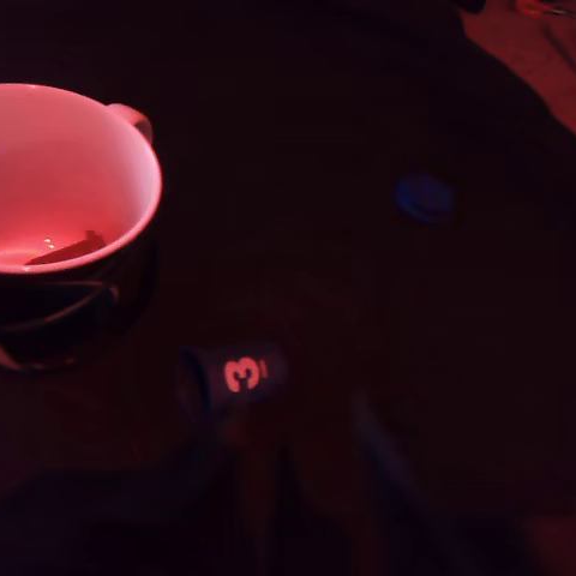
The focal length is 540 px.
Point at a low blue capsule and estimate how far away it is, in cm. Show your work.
Location: (425, 199)
Edge pixels: (396, 183), (450, 210)
Apparent size = √((450 - 396)² + (210 - 183)²) = 60 px
Actual size ≈ 3.6 cm
Depth = focal length · actual size / apparent size = 540 · 3.6 / 60 = 32.4 cm
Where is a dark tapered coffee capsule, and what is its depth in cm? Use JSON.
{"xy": [232, 376], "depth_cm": 20.7}
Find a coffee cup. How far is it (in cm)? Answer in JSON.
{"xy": [23, 181], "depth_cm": 21.1}
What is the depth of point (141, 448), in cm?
20.5
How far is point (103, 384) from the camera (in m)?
0.215
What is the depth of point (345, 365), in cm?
24.8
